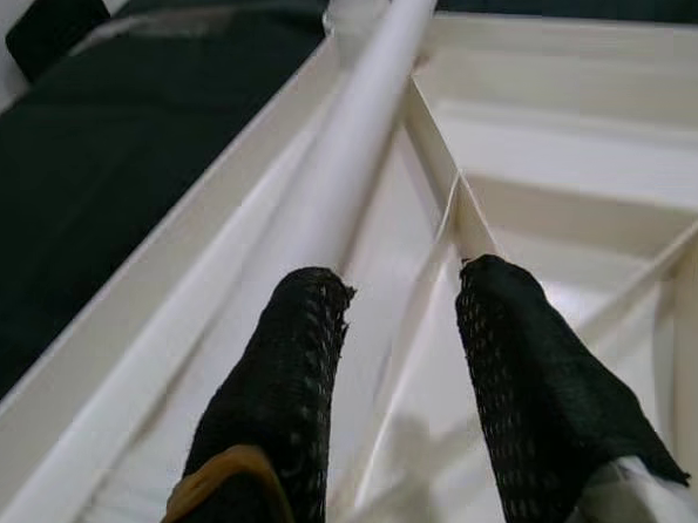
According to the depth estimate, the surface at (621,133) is 0.243 m from the camera.
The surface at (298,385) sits 0.064 m from the camera.
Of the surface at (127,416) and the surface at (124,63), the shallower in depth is the surface at (127,416).
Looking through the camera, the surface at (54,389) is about 0.180 m away.
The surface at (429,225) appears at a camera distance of 0.225 m.
